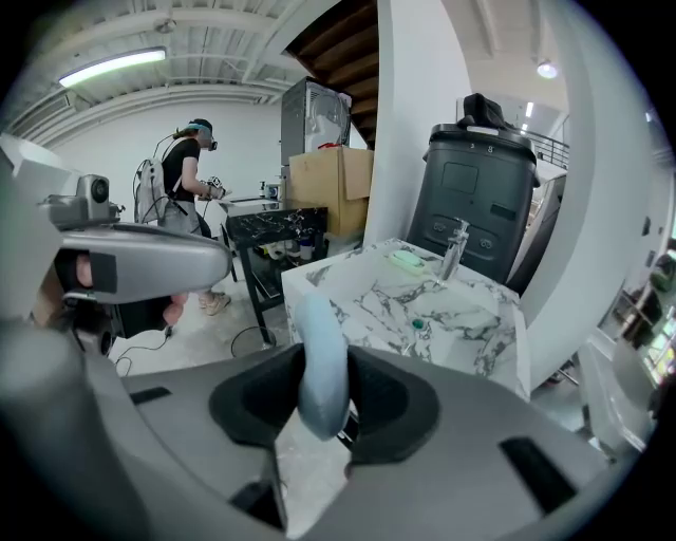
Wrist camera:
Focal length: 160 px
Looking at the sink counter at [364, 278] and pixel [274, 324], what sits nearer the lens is the sink counter at [364, 278].
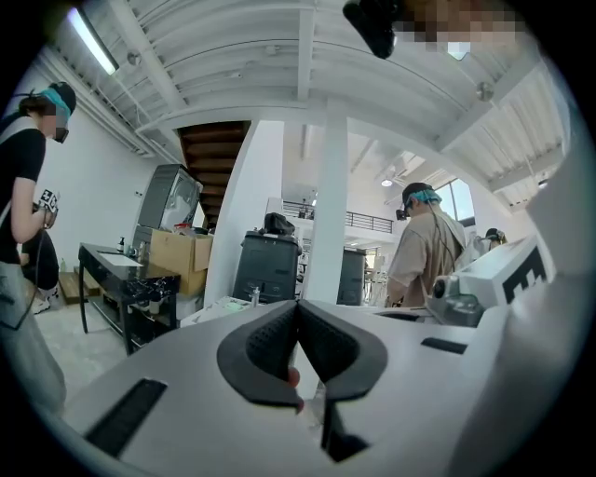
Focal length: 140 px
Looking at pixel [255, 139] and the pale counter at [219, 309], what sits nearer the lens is the pale counter at [219, 309].
